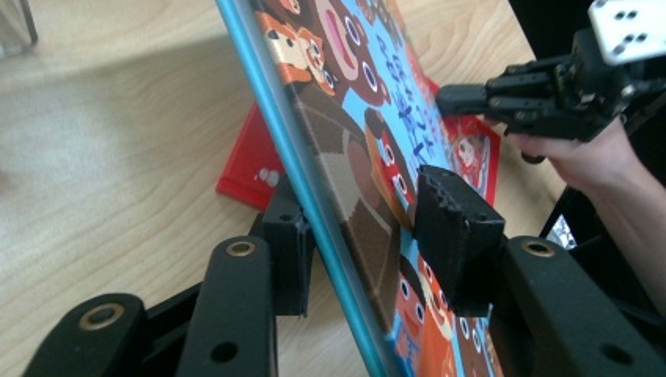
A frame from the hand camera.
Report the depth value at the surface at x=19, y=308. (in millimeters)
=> Looks like 148mm.
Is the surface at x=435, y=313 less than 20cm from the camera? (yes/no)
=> yes
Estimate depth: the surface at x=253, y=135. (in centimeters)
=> Its depth is about 21.0cm.
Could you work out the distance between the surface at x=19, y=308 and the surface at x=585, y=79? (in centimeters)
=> roughly 35.8cm
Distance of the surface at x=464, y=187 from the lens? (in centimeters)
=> 9.3cm, roughly.
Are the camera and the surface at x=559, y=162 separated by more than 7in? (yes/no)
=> yes
